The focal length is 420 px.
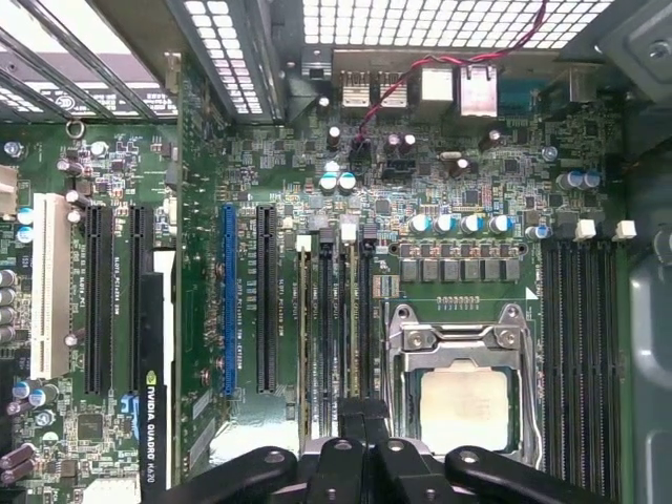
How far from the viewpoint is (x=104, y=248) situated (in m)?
0.20

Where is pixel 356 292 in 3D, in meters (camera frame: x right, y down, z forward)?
(0.011, 0.017, 0.208)

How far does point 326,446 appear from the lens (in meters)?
0.11

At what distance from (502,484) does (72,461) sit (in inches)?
7.88

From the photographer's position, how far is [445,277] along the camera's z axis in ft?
0.67

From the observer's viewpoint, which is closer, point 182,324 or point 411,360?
point 182,324

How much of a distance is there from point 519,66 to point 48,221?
0.752ft

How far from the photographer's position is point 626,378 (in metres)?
0.21

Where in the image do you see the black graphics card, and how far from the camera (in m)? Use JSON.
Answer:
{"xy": [152, 368], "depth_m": 0.136}

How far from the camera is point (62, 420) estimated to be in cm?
20.1

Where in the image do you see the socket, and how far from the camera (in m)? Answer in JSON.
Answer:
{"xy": [462, 392], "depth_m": 0.202}

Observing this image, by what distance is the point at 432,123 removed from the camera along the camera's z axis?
21.1 centimetres

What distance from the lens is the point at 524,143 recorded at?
0.21 meters

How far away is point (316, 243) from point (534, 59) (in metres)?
0.13

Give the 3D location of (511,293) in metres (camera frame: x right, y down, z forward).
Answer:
(0.091, 0.018, 0.212)

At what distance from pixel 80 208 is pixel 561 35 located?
9.04 inches

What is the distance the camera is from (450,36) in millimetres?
169

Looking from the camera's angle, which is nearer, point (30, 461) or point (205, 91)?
point (205, 91)

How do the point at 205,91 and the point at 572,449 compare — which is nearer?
the point at 205,91
